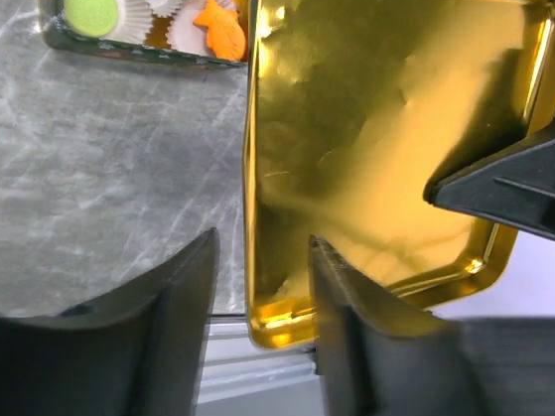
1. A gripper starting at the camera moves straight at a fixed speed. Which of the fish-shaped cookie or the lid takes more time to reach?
The fish-shaped cookie
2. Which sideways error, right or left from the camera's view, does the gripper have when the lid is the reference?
Left
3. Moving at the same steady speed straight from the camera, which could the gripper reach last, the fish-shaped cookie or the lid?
The fish-shaped cookie
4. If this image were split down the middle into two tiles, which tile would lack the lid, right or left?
Left
